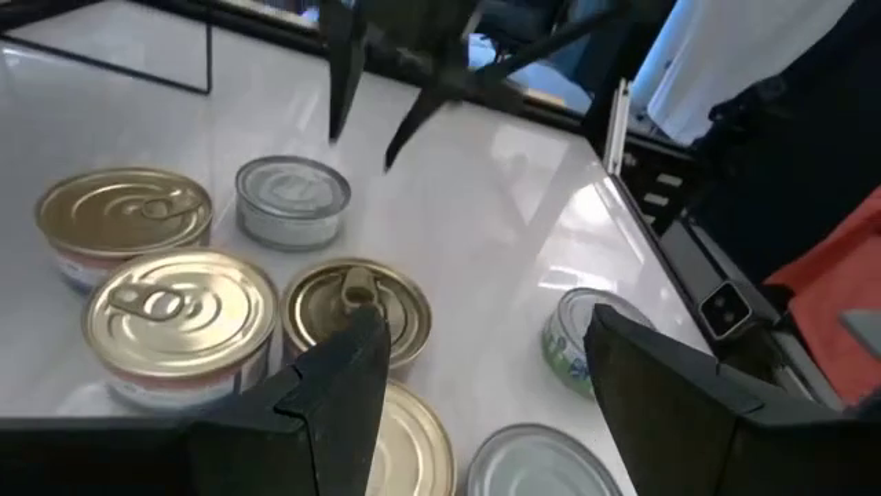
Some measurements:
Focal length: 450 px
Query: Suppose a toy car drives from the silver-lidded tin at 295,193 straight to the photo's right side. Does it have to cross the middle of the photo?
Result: yes
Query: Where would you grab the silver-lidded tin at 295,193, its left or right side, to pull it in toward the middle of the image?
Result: right
